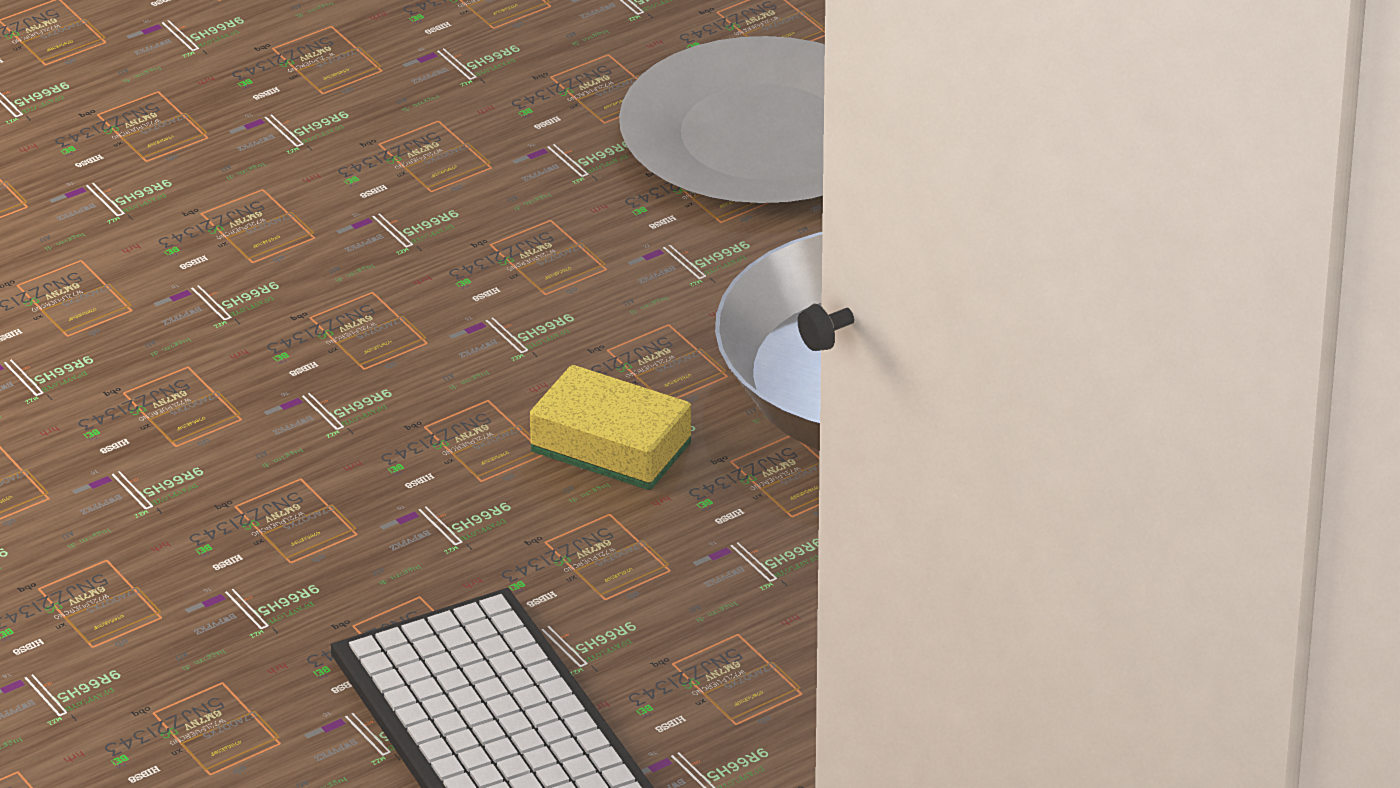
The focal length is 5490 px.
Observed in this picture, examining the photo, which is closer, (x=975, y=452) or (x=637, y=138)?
(x=975, y=452)

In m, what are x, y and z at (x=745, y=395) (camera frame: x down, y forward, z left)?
(0.001, 3.871, -0.032)

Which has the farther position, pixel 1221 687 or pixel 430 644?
pixel 430 644

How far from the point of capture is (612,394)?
3.814m

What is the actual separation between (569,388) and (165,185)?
0.425 m

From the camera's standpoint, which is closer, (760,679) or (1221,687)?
(1221,687)

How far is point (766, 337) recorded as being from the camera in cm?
391.8

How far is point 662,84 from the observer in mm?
4151

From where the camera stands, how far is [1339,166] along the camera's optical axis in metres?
2.646

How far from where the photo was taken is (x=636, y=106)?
4126 mm

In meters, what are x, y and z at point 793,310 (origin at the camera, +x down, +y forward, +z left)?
(-0.060, 3.939, -0.067)

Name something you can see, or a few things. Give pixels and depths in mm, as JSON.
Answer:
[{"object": "sponge", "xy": [610, 427], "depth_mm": 3785}]

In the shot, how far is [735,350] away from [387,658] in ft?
1.290

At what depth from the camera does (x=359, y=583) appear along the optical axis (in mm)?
3711

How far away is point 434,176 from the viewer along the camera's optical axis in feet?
13.387

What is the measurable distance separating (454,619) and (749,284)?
15.64 inches

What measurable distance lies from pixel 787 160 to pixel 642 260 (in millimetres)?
160

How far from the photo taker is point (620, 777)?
11.583ft
